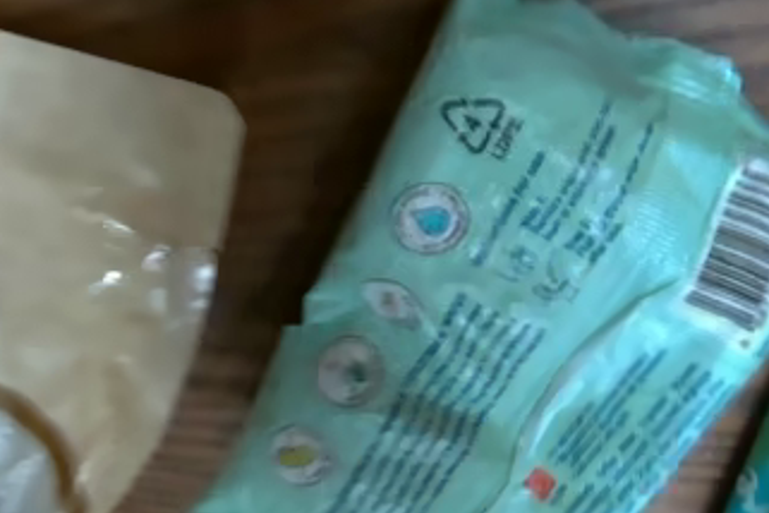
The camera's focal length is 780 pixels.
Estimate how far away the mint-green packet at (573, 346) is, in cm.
13.6
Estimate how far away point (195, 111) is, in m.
0.132
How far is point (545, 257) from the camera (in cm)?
12.7
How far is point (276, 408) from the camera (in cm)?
14.9
